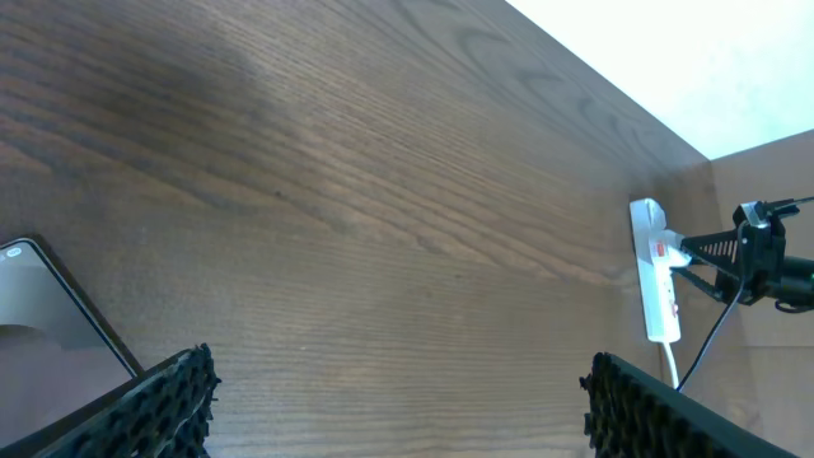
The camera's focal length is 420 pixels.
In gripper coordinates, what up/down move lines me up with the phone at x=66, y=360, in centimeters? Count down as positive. 6.8
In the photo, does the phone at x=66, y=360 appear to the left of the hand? Yes
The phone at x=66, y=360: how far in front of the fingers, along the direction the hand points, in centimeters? 7.5
